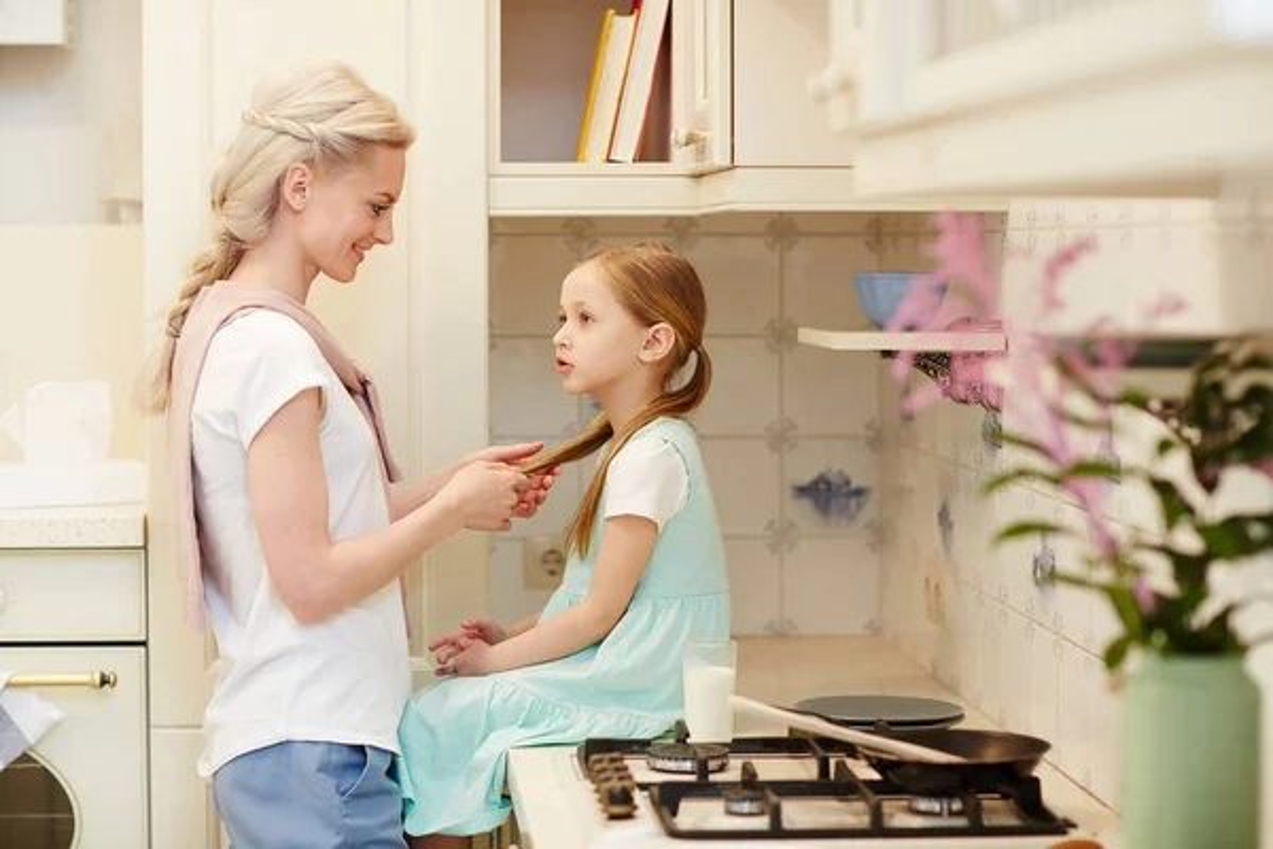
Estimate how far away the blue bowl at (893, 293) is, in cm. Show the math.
Edges: (855, 290), (944, 290)
Real size ≈ 9.2 cm
Size in the image = 944 - 855 = 89 px
Focal length ≈ 2730 px
Distance = focal length · real size / size in the image = 2730 · 9.2 / 89 = 282.2 cm
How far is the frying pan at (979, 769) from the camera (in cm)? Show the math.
Edges: (870, 758), (1042, 758)
Real size ≈ 15.0 cm
Size in the image = 1042 - 870 = 172 px
Distance = focal length · real size / size in the image = 2730 · 15.0 / 172 = 238.1 cm
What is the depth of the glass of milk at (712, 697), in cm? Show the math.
Edges: (709, 643), (709, 743)
Real size ≈ 9.5 cm
Size in the image = 743 - 643 = 100 px
Distance = focal length · real size / size in the image = 2730 · 9.5 / 100 = 259.4 cm
